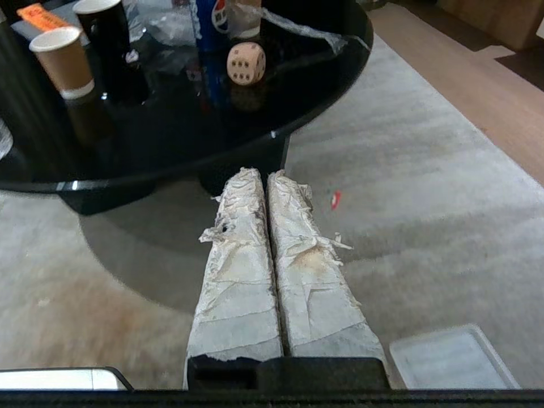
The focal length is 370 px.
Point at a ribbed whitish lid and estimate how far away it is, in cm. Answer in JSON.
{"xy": [452, 357], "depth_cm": 68.1}
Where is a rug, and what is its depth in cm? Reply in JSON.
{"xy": [434, 187], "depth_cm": 96.6}
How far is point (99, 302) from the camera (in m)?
0.857
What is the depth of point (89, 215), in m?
1.047
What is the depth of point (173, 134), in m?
0.534
